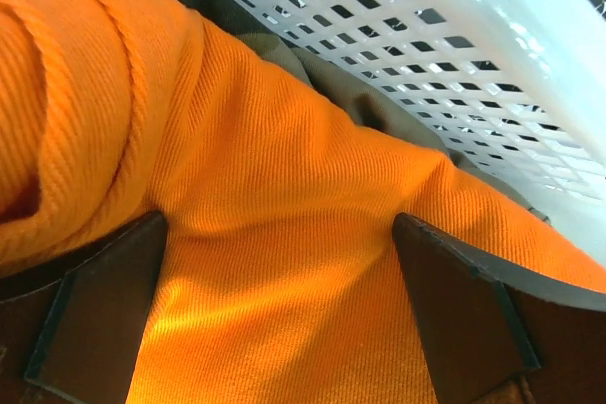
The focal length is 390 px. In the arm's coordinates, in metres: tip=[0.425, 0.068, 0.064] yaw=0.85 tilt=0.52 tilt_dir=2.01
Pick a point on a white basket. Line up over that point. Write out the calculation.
White basket: pixel (462, 22)
Going straight down, the gripper lands at: (282, 222)
Offset right in the picture ≈ 0.048 m
Offset up in the picture ≈ 0.073 m
Picture right, in the arm's axes = (cos(yaw), sin(yaw)) = (cos(0.85), sin(0.85)) = (0.660, 0.751)
Picture up, in the arm's axes = (-sin(yaw), cos(yaw)) = (-0.751, 0.660)
Move = offset right * picture right + offset up * picture up = 0.048 * (0.660, 0.751) + 0.073 * (-0.751, 0.660) = (-0.023, 0.084) m
Goal = tip + move = (0.425, 0.068) + (-0.023, 0.084) = (0.402, 0.152) m
Distance to move = sqrt((-0.023)^2 + 0.084^2) = 0.087 m
Lined up to begin with (within 0.02 m)? 0.087 >= 0.02, so no
